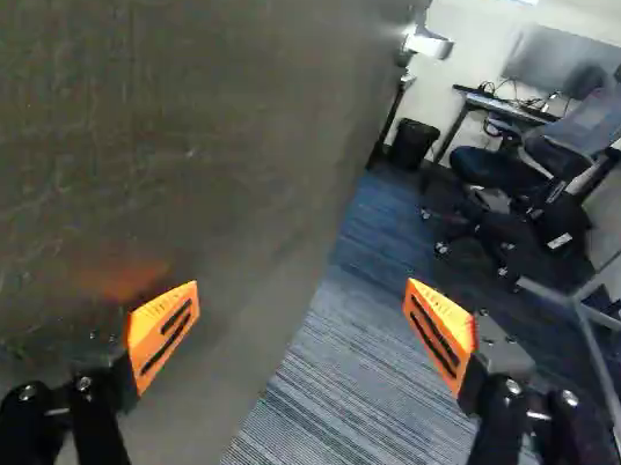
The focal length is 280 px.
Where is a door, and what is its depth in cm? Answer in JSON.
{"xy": [147, 88], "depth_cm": 10.6}
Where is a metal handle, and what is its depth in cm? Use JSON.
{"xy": [426, 46], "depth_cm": 38.8}
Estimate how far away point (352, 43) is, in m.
0.264
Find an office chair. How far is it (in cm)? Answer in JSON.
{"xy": [546, 157], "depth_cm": 143.0}
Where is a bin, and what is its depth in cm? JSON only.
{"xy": [413, 144], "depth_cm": 250.2}
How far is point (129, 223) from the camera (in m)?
0.126
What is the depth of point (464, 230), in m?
1.842
